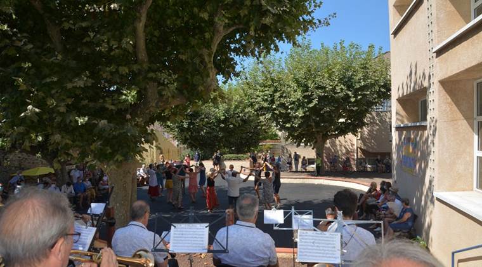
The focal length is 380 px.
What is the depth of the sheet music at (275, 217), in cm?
679.3
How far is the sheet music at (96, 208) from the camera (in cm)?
678.7
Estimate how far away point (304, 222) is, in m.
6.32
